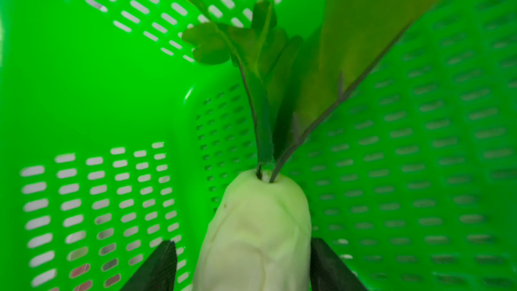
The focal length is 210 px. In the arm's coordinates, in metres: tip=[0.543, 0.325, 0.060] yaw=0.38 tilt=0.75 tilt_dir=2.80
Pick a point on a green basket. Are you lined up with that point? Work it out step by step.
Green basket: at (108, 144)
Spot straight below the gripper: (237, 249)
Offset right in the image ≈ -0.074 m
Offset up in the image ≈ 0.042 m
Image right, in the arm's axes = (cos(yaw), sin(yaw)) = (cos(0.38), sin(0.38)) = (0.929, 0.371)
Image up, in the arm's axes = (-sin(yaw), cos(yaw)) = (-0.371, 0.929)
Move = offset right · image right + offset up · image up = -0.074 · (0.929, 0.371) + 0.042 · (-0.371, 0.929) = (-0.084, 0.012) m
Target = tip + move = (0.543, 0.325) + (-0.084, 0.012) = (0.459, 0.337) m
Distance to move = √((-0.084)² + 0.012²) = 0.085 m
Lined up (within 0.02 m)? 0.085 ≥ 0.02, so no
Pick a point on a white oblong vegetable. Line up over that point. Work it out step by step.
White oblong vegetable: at (252, 270)
Spot straight below the gripper: (237, 249)
Offset right in the image ≈ 0.017 m
Offset up in the image ≈ 0.004 m
Image right, in the arm's axes = (cos(yaw), sin(yaw)) = (cos(0.38), sin(0.38)) = (0.929, 0.371)
Image up, in the arm's axes = (-sin(yaw), cos(yaw)) = (-0.371, 0.929)
Move = offset right · image right + offset up · image up = 0.017 · (0.929, 0.371) + 0.004 · (-0.371, 0.929) = (0.014, 0.010) m
Target = tip + move = (0.543, 0.325) + (0.014, 0.010) = (0.557, 0.335) m
Distance to move = √(0.014² + 0.010²) = 0.017 m
Lined up before the move (within 0.02 m)? 0.017 < 0.02, so yes
